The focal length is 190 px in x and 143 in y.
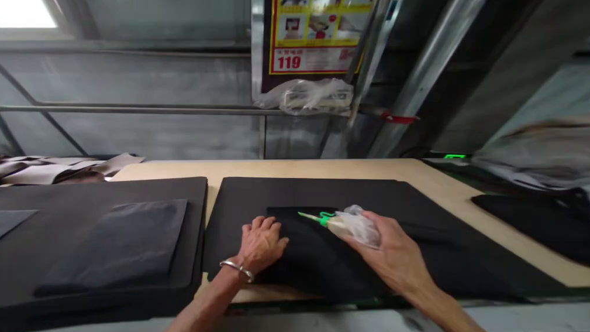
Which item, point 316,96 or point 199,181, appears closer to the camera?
point 199,181

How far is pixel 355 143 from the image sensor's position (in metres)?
1.883

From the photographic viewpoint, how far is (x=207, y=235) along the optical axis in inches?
14.99

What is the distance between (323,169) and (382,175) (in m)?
0.203

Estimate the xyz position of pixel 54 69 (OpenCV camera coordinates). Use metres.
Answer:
(-1.822, -0.997, 1.096)

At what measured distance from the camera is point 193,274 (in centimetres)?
26.3

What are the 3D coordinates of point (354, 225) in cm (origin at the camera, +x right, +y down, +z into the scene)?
(9.2, 12.8, 33.0)

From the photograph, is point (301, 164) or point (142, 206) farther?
point (301, 164)

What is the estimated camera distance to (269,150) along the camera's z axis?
5.626 ft

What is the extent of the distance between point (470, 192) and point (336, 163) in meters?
0.396

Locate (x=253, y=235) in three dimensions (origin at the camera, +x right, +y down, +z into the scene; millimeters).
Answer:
(-79, 180, 347)

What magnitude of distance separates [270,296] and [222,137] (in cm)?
147.1

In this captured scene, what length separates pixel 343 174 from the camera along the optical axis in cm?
74.8

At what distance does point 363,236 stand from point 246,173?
0.464 metres

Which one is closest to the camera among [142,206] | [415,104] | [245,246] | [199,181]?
[245,246]

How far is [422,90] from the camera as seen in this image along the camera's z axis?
104.1cm

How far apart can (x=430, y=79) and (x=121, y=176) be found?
1.378 meters

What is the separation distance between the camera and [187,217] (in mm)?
366

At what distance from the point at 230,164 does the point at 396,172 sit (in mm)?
639

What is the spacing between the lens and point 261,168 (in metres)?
0.736

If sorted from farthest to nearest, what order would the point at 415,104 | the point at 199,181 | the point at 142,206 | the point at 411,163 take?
1. the point at 415,104
2. the point at 411,163
3. the point at 199,181
4. the point at 142,206

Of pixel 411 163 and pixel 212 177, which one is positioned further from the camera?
pixel 411 163

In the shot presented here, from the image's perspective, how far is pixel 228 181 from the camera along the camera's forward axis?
0.604 metres
